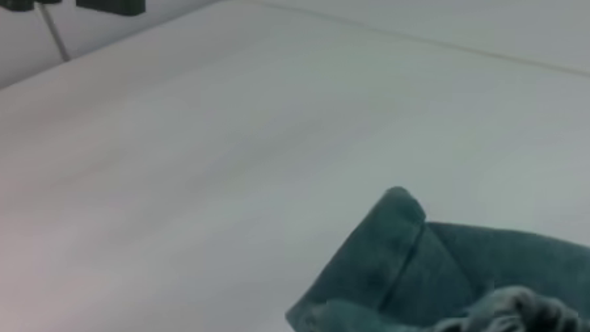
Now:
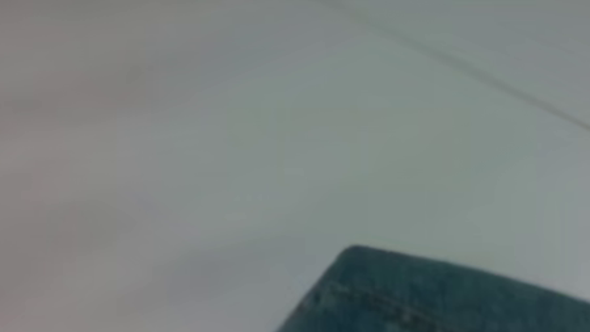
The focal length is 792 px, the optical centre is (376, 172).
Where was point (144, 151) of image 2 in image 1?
[234, 175]
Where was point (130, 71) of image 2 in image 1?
[212, 117]
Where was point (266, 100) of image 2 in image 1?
[334, 119]
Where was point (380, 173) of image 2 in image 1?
[444, 159]
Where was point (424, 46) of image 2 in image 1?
[469, 53]
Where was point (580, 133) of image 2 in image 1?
out of view
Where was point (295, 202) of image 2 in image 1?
[371, 193]
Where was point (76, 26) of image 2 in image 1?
[160, 92]
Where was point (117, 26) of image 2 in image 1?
[195, 85]
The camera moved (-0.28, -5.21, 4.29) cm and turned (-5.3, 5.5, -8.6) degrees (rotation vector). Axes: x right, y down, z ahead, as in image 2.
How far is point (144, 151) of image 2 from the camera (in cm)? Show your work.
Same point in image 1: (234, 175)
Lens distortion: small
Without the rotation = (234, 175) rotated by (5.3, -5.5, 8.6) degrees = (160, 73)
Parallax in y = 73 − 151 = -78 px
Pixels from centre = 73 − 172 = -99 px
Depth = (focal length × move down − pixels from centre × move ahead) / parallax = (792 × (-5.21) − (-99) × 4.29) / (-78) = (-4126.32 − (-424.71)) / (-78) = -3701.61 / (-78) = 47.5 cm
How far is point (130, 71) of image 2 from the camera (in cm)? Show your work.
Same point in image 1: (212, 117)
Lens distortion: small
Without the rotation = (212, 117) rotated by (5.3, -5.5, 8.6) degrees = (145, 10)
Parallax in y = 10 − 71 = -61 px
Pixels from centre = 10 − 172 = -162 px
Depth = (focal length × move down − pixels from centre × move ahead) / parallax = (792 × (-5.21) − (-162) × 4.29) / (-61) = (-4126.32 − (-694.98)) / (-61) = -3431.34 / (-61) = 56.3 cm
